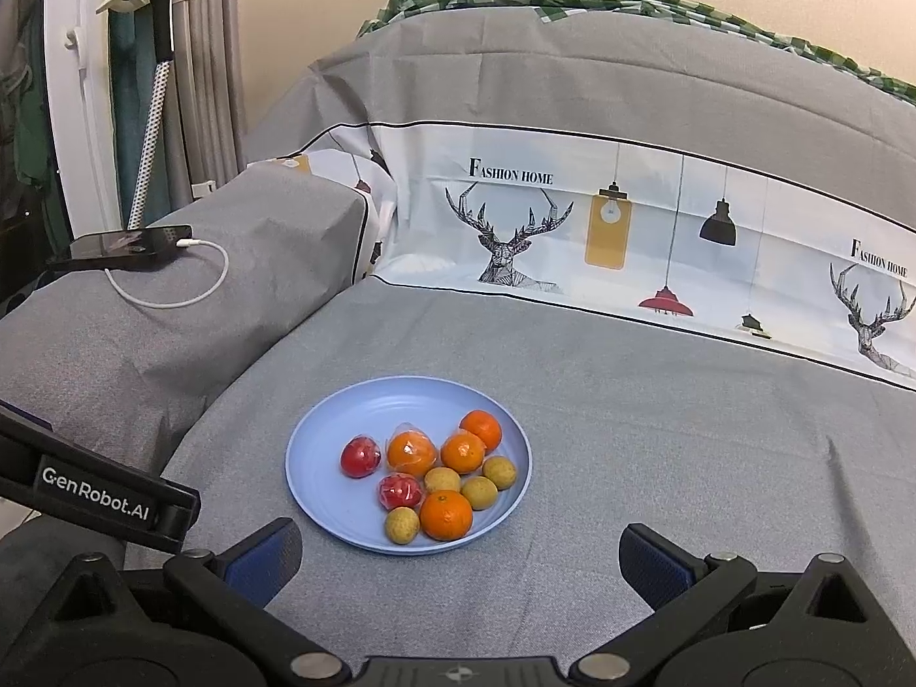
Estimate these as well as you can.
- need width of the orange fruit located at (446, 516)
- 38 millimetres
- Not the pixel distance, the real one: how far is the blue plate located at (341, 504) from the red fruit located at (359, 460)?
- 38 millimetres
